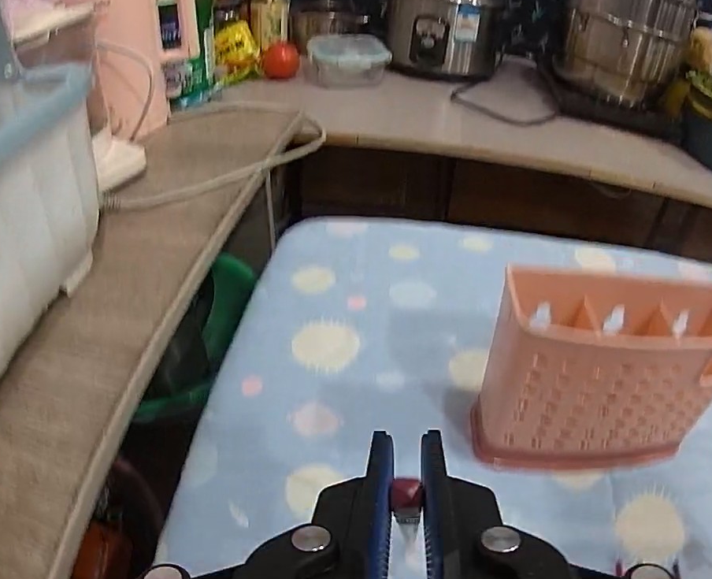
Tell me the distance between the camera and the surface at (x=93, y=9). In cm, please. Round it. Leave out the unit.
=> 44
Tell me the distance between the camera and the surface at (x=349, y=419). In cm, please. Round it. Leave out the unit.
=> 38
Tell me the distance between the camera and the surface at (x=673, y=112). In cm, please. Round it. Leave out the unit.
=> 81
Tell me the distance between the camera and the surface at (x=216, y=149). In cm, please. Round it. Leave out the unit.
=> 60
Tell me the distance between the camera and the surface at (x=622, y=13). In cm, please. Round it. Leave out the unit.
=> 68
